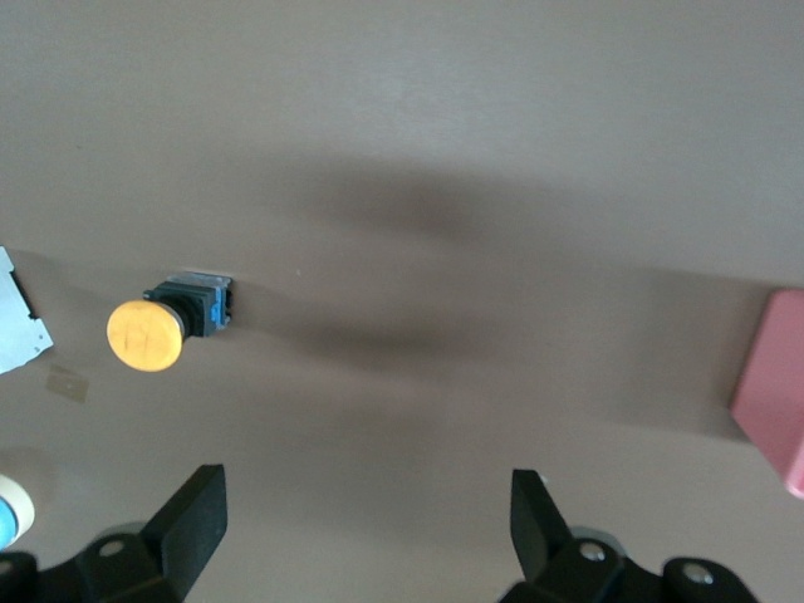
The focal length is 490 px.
Q1. Describe the move, relative to the hand, that would put the fingertips at the yellow button @ (143, 329). Report lengths in cm. Tell me briefly.
A1. Estimate: 12.2cm left, 3.6cm up and 8.9cm forward.

Q2. Which direction, left or right, aligns the end effector with the pink box @ (769, 398)? Tell me briefly.
A2. The pink box @ (769, 398)? right.

Q3. depth of the pink box @ (769, 398)
Report lengths in cm. Answer in a sentence.
A3. The depth is 29.1cm.

